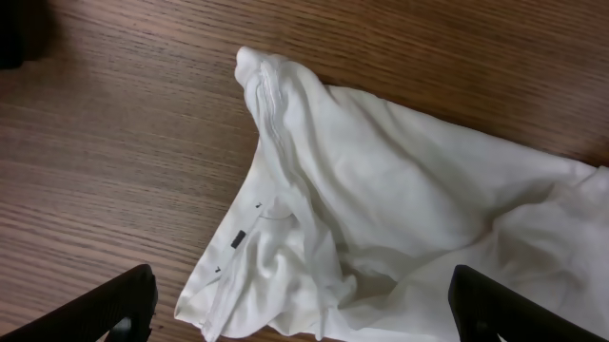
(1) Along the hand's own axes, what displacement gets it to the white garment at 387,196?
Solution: right 4.9 centimeters, down 2.1 centimeters, forward 8.6 centimeters
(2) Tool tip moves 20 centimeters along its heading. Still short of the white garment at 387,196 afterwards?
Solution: no
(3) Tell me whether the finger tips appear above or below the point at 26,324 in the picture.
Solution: above
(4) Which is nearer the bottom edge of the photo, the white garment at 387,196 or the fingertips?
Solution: the fingertips
